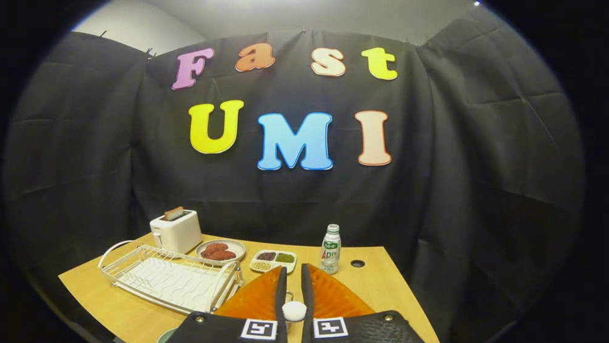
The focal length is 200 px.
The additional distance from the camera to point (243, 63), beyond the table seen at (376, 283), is 40.6 cm.
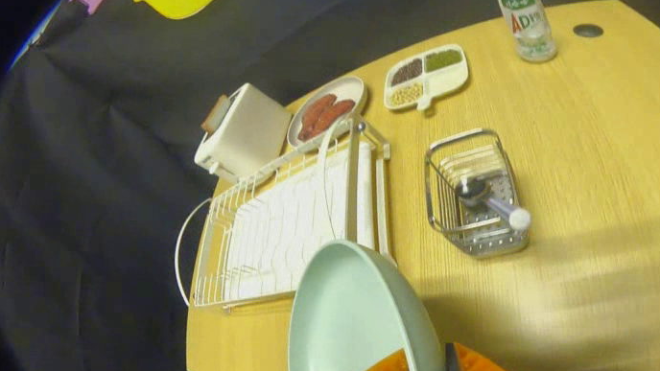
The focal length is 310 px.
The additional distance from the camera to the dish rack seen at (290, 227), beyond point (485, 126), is 14.7 cm.
